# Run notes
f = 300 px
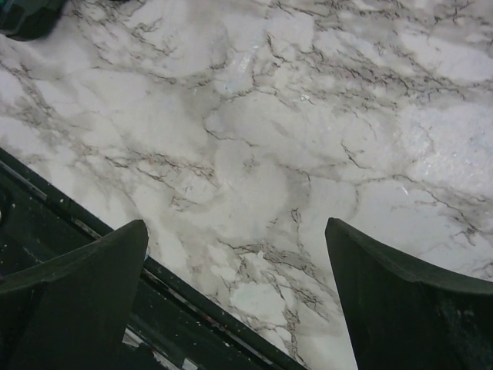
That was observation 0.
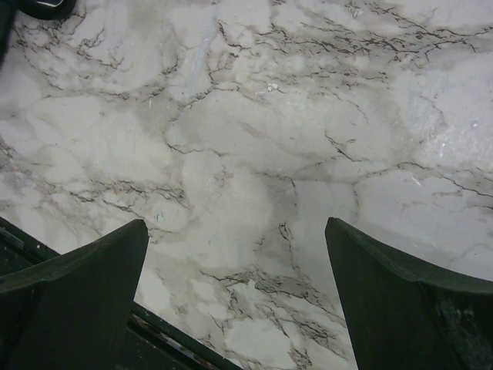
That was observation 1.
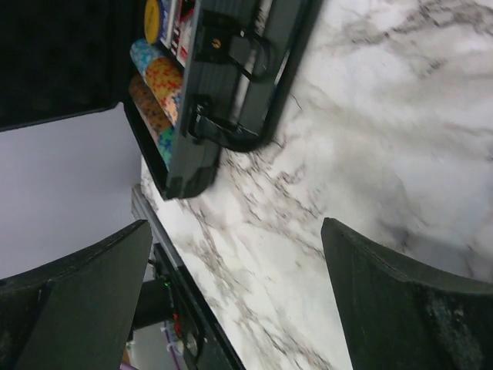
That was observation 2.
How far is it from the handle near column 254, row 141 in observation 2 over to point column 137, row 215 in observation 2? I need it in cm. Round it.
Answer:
49 centimeters
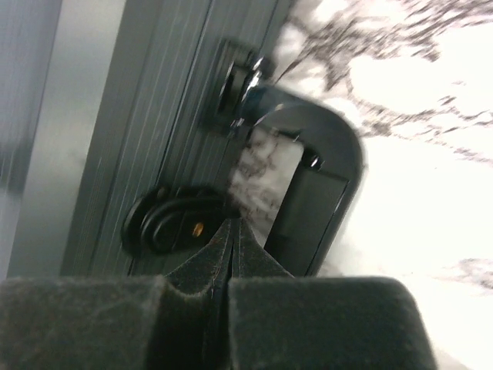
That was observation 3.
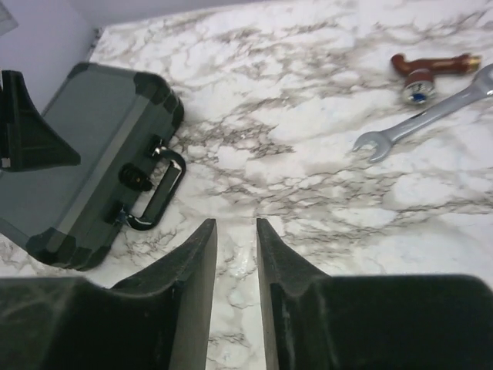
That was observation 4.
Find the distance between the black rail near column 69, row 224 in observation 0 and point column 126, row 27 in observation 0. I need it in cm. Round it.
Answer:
22 centimeters
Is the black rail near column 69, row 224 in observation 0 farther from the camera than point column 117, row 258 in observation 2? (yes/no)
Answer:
yes
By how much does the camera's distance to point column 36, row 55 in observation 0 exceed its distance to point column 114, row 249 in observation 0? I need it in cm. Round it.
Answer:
22 centimeters
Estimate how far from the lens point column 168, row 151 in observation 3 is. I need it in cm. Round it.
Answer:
11 centimeters
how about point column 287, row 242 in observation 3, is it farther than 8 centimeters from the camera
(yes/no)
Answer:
yes
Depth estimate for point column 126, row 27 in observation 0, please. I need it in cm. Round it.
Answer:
30 centimeters
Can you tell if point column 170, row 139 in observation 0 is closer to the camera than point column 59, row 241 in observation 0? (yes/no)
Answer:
yes
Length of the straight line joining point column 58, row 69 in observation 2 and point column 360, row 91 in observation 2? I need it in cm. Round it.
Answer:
37 centimeters
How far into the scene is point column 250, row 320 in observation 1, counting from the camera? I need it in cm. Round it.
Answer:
24 centimeters
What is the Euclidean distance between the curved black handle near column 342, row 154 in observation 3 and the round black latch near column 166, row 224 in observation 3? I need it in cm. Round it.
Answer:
7 centimeters
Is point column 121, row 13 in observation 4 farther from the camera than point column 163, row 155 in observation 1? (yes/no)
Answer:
yes
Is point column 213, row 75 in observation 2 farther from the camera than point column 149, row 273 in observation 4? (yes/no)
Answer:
yes
